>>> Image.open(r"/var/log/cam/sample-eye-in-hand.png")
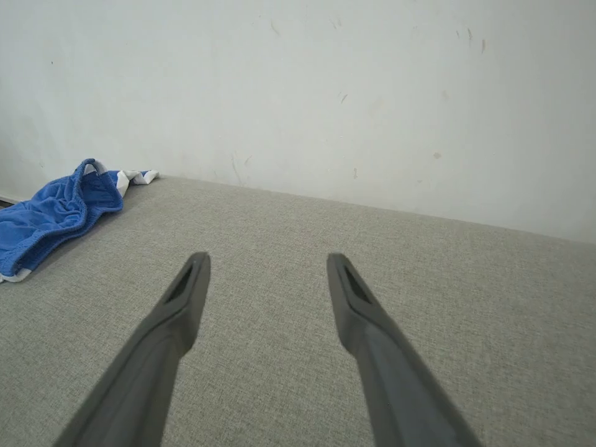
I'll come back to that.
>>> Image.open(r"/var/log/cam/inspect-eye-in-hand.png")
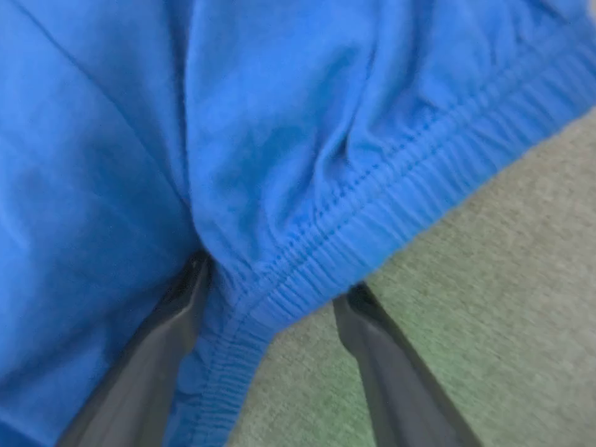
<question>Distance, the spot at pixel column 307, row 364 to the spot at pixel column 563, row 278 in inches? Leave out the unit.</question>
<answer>3.3</answer>
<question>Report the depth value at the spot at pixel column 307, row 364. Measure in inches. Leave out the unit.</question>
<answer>3.8</answer>
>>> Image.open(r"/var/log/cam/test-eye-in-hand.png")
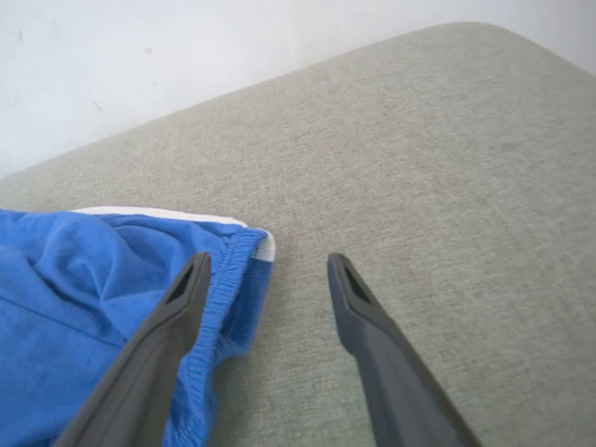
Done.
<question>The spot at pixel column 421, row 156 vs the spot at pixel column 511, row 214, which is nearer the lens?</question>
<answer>spot at pixel column 511, row 214</answer>
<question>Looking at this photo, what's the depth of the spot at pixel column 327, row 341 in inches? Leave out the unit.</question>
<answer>6.7</answer>
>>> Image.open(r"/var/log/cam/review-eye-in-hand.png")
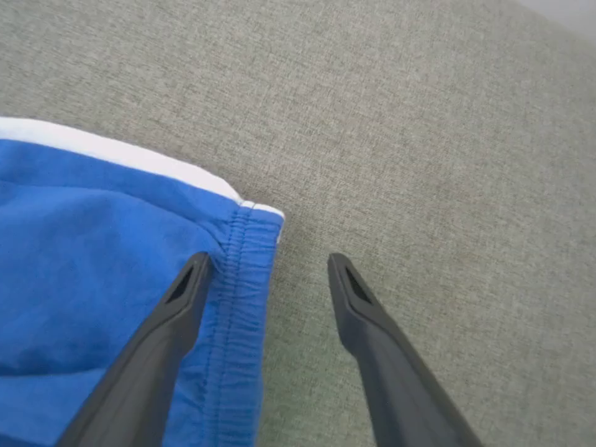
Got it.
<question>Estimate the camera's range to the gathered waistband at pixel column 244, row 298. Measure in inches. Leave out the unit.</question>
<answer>4.4</answer>
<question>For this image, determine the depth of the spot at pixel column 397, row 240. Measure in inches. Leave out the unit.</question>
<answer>6.1</answer>
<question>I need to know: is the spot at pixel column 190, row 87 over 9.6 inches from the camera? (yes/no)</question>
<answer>no</answer>
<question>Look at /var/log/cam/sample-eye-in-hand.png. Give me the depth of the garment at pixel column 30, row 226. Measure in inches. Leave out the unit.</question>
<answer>13.0</answer>
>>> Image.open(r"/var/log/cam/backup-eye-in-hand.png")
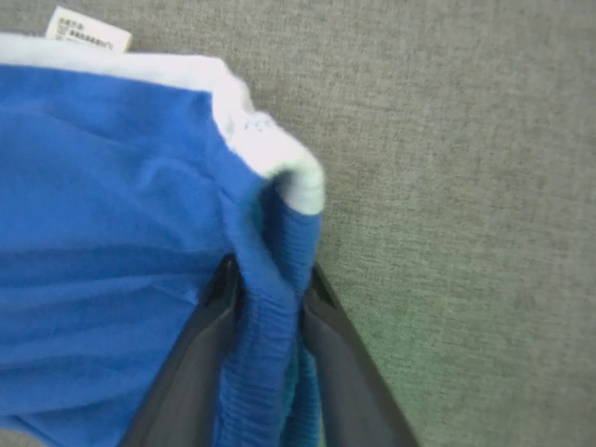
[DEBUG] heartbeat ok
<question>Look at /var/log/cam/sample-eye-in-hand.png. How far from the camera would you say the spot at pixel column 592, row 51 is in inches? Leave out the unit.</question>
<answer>14.3</answer>
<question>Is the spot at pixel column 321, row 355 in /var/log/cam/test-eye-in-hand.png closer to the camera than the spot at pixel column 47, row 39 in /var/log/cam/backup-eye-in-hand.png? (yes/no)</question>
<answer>no</answer>
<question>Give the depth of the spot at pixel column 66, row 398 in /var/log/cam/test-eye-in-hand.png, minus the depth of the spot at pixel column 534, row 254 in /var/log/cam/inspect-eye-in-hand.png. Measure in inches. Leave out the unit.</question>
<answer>1.5</answer>
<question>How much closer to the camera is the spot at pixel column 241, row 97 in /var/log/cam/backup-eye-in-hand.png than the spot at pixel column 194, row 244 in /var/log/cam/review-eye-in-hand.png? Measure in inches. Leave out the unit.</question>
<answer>1.1</answer>
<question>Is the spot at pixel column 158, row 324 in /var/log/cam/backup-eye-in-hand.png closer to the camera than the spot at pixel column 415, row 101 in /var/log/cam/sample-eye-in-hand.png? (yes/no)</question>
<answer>yes</answer>
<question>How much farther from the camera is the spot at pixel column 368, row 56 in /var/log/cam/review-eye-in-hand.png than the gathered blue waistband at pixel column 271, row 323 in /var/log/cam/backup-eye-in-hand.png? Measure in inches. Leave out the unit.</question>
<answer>3.8</answer>
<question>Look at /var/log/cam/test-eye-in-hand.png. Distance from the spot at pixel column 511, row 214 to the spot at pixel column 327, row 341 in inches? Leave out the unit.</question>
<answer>5.4</answer>
